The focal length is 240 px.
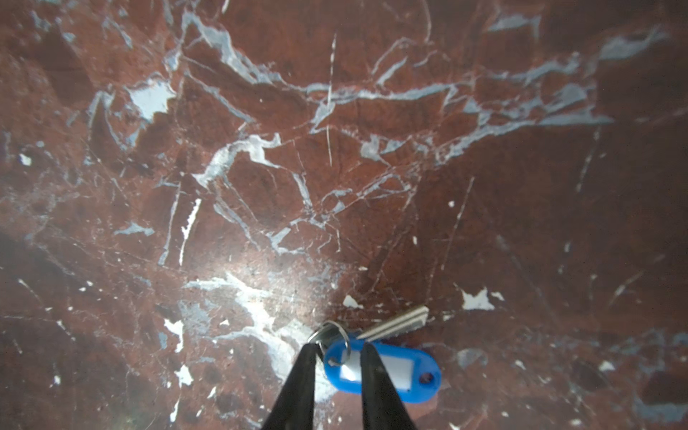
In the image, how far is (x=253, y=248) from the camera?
10.7 cm

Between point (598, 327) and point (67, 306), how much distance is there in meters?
0.245

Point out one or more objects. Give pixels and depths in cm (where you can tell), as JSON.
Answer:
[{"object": "blue tag", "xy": [387, 368]}, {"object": "silver key", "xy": [400, 323], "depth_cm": 10.1}, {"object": "small split ring", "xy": [347, 344]}, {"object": "red marble desk", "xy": [260, 167], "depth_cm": 10.2}]

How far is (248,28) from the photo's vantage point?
0.095 meters

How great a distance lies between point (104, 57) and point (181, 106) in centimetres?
4.1

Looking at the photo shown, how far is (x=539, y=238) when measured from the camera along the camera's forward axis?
0.293 ft

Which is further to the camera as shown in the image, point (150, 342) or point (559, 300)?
point (150, 342)

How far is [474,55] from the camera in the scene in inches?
3.32

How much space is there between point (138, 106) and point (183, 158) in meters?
0.029

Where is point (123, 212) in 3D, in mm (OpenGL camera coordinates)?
(-101, 2, -115)

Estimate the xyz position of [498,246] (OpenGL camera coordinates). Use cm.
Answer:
(6.2, -1.1, -9.2)

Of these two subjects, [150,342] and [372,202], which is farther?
[150,342]

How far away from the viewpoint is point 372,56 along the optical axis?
3.52 inches

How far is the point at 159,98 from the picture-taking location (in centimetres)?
10.5

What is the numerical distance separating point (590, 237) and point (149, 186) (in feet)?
0.589

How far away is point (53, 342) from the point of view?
0.439 ft

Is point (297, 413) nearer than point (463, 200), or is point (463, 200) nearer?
point (297, 413)

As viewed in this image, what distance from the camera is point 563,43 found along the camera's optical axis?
8.0 centimetres
